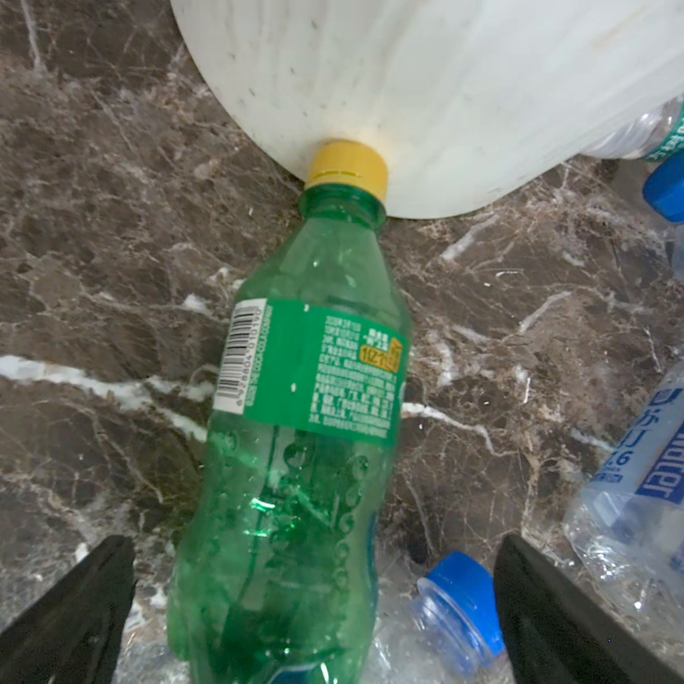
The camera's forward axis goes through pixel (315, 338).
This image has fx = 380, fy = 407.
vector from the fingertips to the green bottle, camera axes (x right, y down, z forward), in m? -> -0.002, -0.033, 0.006
